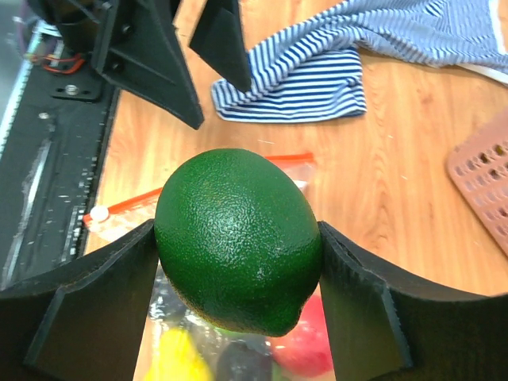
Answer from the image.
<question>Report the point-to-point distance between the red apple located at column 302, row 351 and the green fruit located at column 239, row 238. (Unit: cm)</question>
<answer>23 cm.</answer>
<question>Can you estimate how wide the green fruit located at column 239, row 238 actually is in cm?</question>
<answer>7 cm.</answer>
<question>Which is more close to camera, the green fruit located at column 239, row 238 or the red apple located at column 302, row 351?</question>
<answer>The green fruit.</answer>
